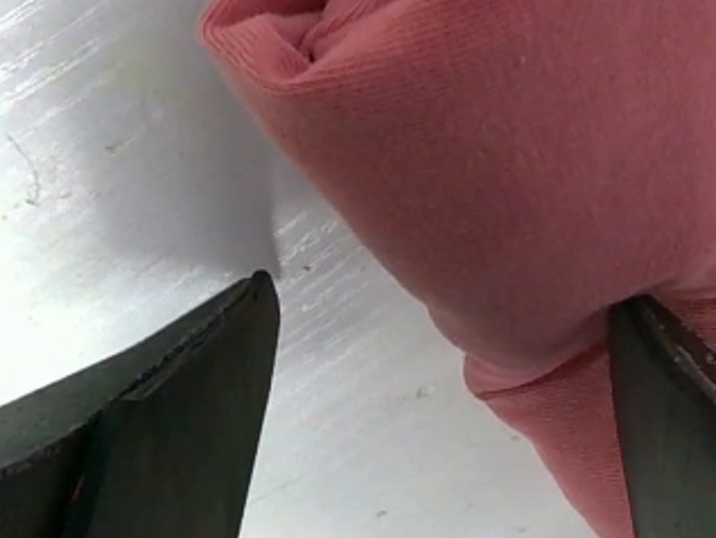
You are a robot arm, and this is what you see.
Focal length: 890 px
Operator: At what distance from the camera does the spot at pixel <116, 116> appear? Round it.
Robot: 14cm
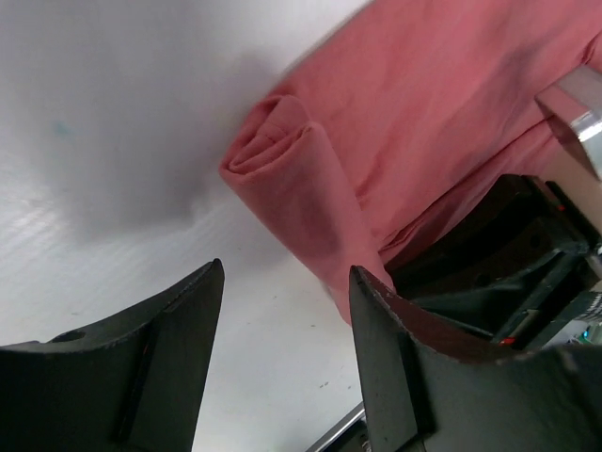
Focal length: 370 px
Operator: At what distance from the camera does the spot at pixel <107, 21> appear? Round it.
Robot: 12cm
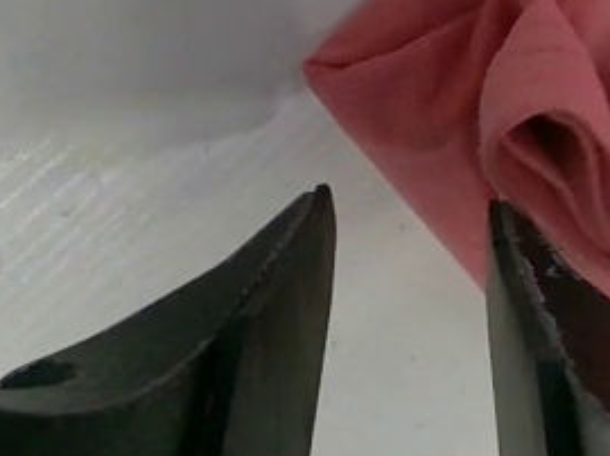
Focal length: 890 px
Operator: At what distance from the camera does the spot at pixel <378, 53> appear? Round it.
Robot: 16cm
